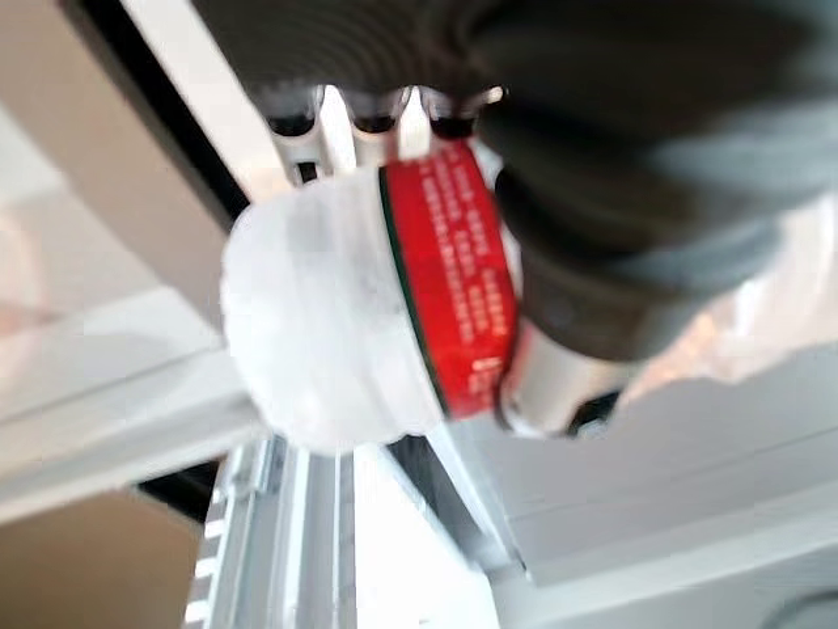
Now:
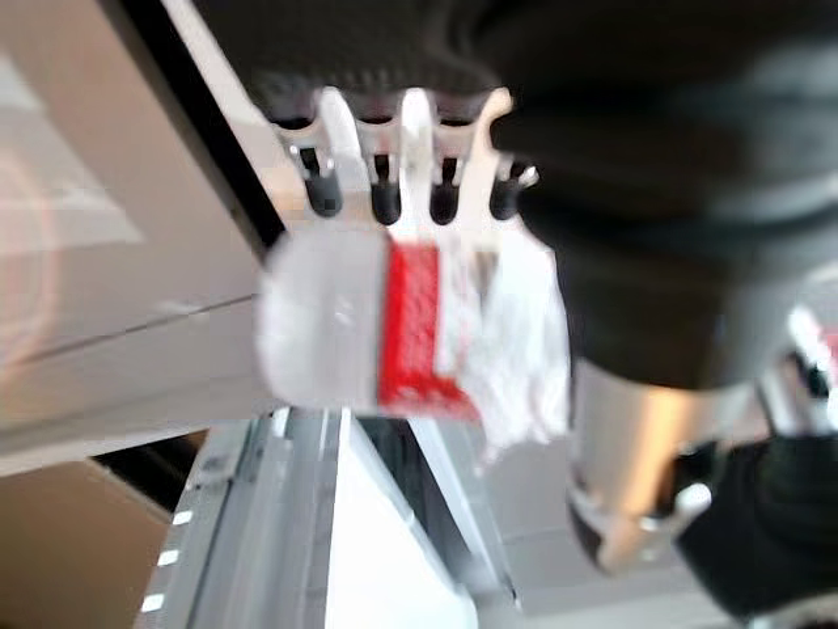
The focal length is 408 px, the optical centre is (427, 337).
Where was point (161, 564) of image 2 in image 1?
[199, 575]
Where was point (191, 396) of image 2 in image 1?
[215, 421]
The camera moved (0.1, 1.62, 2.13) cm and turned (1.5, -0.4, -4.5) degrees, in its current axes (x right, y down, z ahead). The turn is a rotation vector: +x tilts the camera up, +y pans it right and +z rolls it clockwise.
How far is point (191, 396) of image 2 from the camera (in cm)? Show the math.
In image 1: (215, 421)
Lens distortion: small
Corrected for the turn = (215, 421) rotated by (-1.5, 0.4, 4.5) degrees = (211, 415)
Disparity in x = 211 - 191 = 20 px
Pixels from centre = 211 - 427 = -216 px
Depth = (focal length × move right - pixels from centre × move ahead) / disparity = (408 × 0.1 - (-216) × 2.13) / 20 = (40.8 - (-460.08)) / 20 = 500.88 / 20 = 25.0 cm
